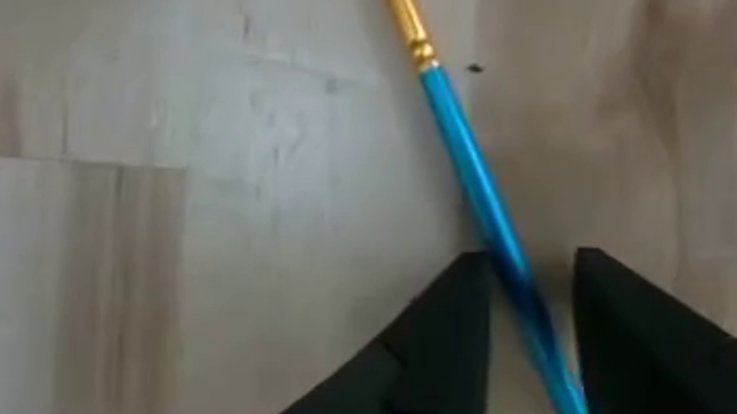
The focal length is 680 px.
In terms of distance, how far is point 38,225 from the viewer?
0.391 feet

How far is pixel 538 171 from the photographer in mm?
109

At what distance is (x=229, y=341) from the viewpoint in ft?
0.385

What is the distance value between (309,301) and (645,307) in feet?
0.182

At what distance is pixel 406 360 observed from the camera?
71mm

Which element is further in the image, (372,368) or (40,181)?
(40,181)

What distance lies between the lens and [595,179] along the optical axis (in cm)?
10.8

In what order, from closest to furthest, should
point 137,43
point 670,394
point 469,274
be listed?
point 670,394, point 469,274, point 137,43

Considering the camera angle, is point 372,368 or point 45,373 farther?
point 45,373

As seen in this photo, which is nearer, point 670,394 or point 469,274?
point 670,394

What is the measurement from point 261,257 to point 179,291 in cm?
1.4

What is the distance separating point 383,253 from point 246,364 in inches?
1.13

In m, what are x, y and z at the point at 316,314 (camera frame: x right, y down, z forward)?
(-0.008, 0.017, 0.115)

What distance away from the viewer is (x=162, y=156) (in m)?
0.116

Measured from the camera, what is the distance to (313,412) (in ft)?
0.206

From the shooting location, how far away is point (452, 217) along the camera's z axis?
11.1cm

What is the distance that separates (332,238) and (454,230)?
2.0 centimetres

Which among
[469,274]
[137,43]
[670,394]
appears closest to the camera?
[670,394]

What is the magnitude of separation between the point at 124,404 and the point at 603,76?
0.310ft

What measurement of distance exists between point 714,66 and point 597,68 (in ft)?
0.065

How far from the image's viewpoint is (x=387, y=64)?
0.111 meters

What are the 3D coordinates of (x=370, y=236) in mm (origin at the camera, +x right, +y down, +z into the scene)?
(1, 5, 113)

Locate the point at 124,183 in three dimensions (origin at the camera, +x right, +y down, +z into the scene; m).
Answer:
(-0.038, -0.004, 0.117)
